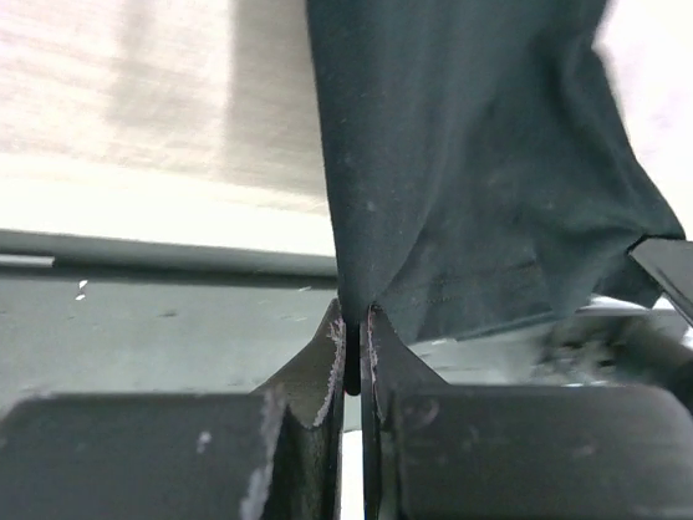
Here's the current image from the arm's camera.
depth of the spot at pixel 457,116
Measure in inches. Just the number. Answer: 10.0
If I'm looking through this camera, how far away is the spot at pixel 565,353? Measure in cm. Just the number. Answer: 39.2
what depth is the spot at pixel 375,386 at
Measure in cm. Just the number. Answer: 8.7
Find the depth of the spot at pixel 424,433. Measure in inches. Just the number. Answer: 1.4
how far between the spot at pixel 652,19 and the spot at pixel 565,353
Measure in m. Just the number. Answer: 0.249
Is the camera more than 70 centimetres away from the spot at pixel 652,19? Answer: No
